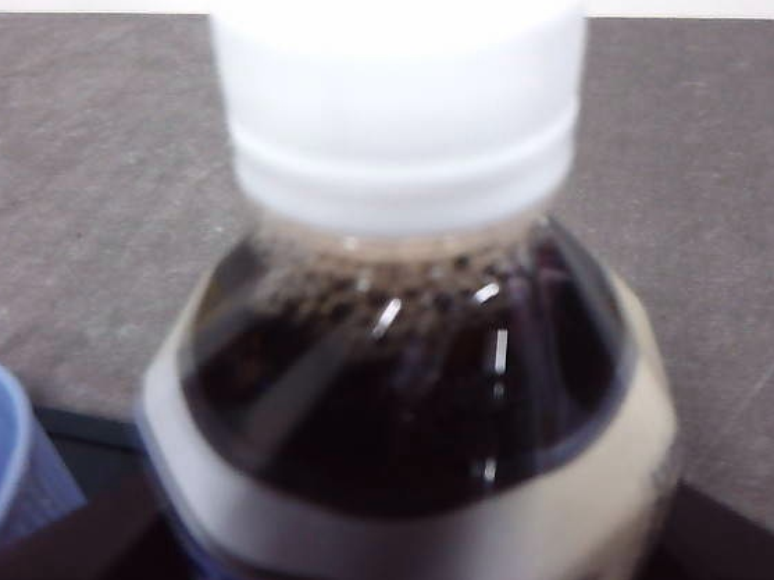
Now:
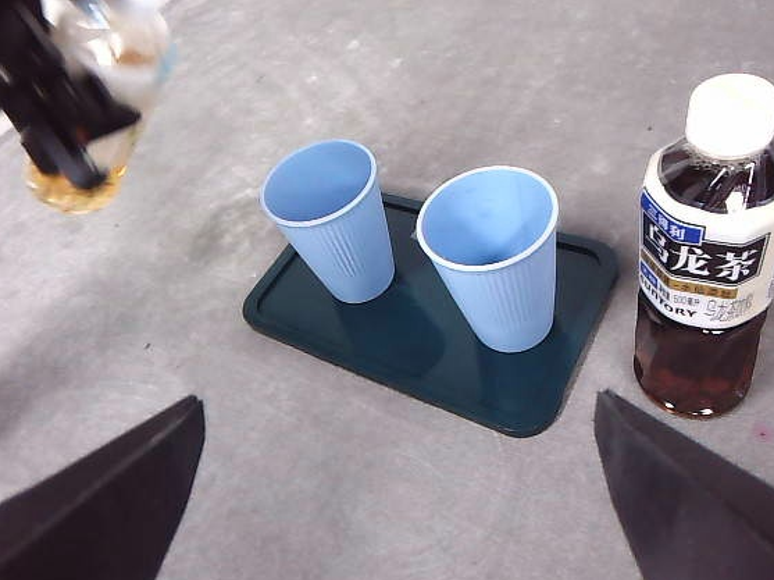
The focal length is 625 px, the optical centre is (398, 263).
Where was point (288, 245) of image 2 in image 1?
out of view
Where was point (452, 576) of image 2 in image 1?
out of view
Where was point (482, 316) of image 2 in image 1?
out of view
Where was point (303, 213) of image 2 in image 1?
out of view
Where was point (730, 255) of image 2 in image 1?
out of view
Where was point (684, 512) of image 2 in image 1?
on the gripper
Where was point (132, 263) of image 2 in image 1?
out of view
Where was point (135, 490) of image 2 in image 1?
on the gripper
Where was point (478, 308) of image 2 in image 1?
out of view
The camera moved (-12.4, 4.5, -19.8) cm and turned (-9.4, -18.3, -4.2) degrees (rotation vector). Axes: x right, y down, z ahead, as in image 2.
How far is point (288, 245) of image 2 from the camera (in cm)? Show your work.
Same point in image 1: out of view, so can't triangulate
Depth by eye ~ 54.8 cm
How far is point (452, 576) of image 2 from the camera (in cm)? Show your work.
Same point in image 1: out of view, so can't triangulate
Depth by eye ~ 35.1 cm
